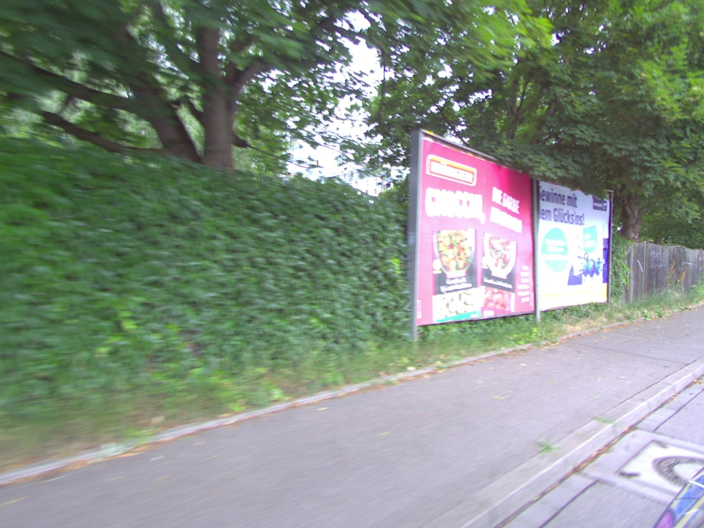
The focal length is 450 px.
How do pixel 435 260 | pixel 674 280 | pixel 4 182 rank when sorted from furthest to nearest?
pixel 674 280, pixel 435 260, pixel 4 182

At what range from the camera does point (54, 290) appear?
338 cm

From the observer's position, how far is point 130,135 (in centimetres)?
566

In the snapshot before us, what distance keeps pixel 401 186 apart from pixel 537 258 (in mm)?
3429

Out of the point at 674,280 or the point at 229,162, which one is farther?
the point at 674,280

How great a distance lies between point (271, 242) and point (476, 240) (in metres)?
3.82

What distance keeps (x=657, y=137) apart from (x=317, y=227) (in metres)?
5.46

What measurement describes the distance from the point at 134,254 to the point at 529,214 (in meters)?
7.22

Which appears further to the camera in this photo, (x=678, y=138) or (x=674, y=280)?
(x=674, y=280)

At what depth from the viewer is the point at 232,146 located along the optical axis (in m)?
5.63

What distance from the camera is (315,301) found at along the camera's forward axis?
5173 millimetres

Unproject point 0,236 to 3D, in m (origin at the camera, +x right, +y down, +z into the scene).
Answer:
(-2.51, -0.19, 3.15)

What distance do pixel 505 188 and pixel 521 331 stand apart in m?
2.42

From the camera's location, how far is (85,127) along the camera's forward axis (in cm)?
494

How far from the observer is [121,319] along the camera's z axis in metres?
3.67

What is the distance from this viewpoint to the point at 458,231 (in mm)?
6985

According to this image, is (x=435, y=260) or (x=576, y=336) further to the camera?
(x=576, y=336)

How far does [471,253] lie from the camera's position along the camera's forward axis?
727 centimetres

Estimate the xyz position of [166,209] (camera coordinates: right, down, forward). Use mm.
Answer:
(-1683, -470, 4027)

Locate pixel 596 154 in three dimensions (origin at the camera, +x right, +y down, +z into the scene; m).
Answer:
(4.22, -1.82, 7.88)

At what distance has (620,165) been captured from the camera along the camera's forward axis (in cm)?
779

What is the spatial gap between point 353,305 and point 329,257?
64 cm

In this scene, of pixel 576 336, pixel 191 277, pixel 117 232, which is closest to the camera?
pixel 117 232
